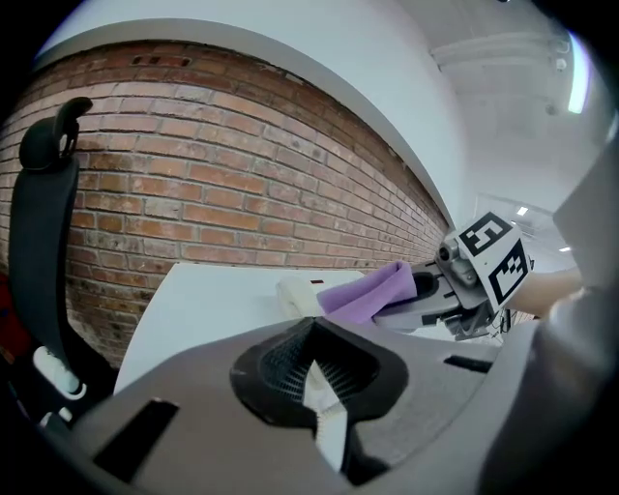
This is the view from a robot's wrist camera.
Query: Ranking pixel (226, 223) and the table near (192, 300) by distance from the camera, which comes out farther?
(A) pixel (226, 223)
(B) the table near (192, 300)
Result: A
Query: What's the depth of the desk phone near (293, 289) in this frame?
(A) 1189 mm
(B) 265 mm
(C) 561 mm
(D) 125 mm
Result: B
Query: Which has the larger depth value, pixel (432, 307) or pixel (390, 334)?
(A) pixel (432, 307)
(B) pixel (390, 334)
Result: A
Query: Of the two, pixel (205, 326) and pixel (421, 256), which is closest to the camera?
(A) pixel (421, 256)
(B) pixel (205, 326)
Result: B
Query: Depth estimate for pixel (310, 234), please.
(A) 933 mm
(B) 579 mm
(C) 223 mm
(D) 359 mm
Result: B
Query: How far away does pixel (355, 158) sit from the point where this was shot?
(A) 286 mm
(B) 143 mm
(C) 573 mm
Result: C
